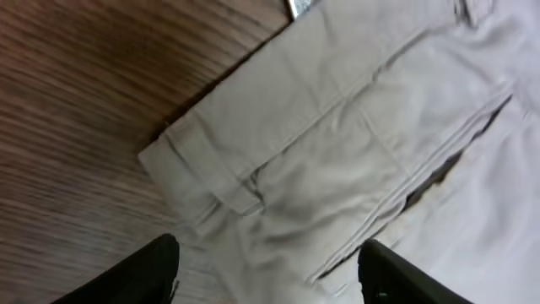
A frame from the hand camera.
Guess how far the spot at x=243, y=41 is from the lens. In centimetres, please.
The camera is 12.0 centimetres from the spot at x=243, y=41.
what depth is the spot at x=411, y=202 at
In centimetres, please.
Close to 16.1 centimetres.
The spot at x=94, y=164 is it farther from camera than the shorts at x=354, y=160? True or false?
False
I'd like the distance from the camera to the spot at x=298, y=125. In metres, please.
The camera is 0.134 metres from the spot at x=298, y=125.
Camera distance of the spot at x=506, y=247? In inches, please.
7.5 inches.
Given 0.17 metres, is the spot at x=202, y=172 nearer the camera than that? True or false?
True
